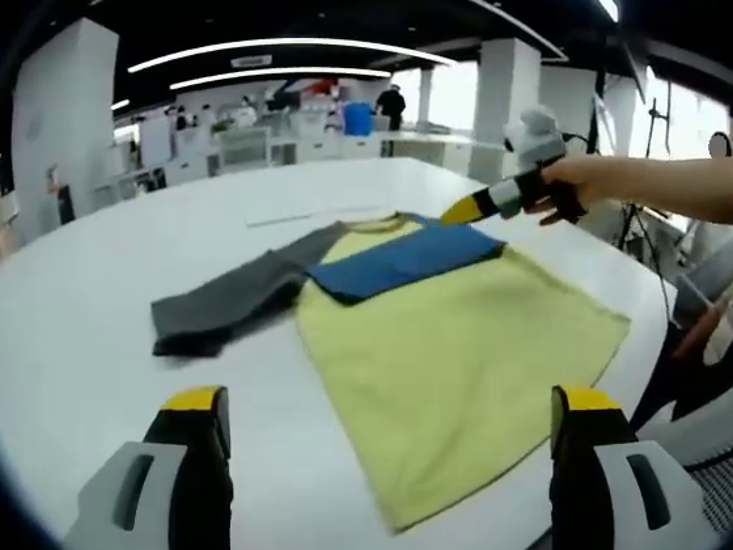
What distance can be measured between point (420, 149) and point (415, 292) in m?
3.086

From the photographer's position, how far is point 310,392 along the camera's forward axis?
20.8 centimetres

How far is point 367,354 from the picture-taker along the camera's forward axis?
0.242m

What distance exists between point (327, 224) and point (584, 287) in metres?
0.448

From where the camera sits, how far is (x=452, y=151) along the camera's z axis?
2774 millimetres

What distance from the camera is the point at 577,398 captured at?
2.84 inches

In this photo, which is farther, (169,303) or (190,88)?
(190,88)

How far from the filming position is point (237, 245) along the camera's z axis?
1.394ft

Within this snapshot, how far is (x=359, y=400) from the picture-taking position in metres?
0.202

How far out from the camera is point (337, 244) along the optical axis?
0.426 meters

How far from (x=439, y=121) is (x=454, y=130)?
2.218 ft

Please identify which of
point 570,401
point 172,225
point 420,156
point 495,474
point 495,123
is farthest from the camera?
point 495,123

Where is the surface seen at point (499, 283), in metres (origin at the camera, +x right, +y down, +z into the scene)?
(0.175, 0.011, 0.338)

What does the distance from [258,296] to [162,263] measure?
0.798ft

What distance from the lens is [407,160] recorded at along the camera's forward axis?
1101 millimetres

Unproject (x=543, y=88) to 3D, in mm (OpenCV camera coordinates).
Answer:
(2921, -3190, 3177)

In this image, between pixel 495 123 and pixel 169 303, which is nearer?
pixel 169 303

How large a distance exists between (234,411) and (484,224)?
20.50 inches

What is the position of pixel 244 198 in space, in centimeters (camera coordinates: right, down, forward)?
(-31.7, -19.4, 64.6)

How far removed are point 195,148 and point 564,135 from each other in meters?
2.501

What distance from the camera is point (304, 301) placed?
307 mm

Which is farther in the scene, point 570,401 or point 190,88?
point 190,88

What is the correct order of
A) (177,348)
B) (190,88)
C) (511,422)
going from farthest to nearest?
(190,88)
(177,348)
(511,422)
